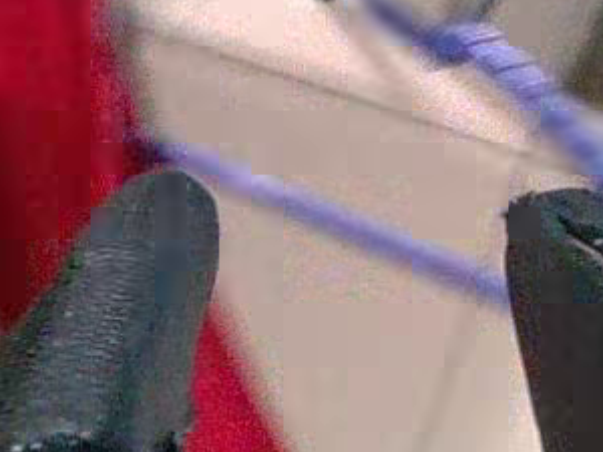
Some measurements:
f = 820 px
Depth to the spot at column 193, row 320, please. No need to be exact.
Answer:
Around 82 mm.
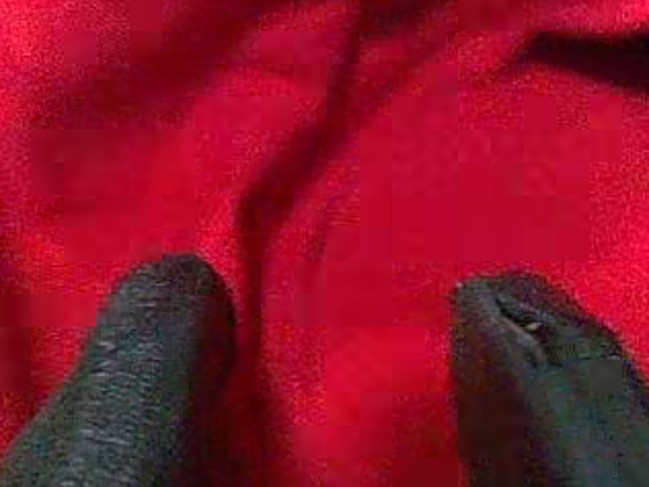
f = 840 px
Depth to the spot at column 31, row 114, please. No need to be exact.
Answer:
Around 110 mm.
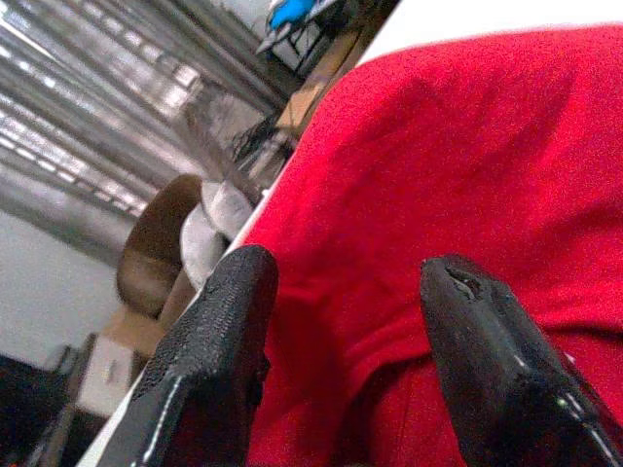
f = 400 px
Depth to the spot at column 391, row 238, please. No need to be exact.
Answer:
Around 120 mm.
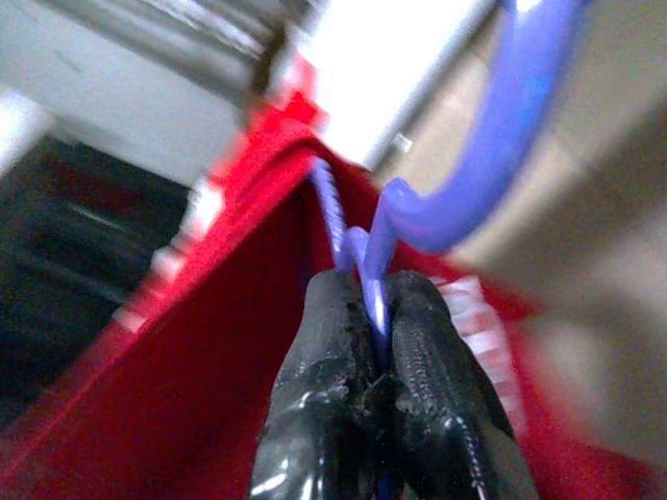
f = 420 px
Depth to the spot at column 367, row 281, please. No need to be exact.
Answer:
Around 79 mm.
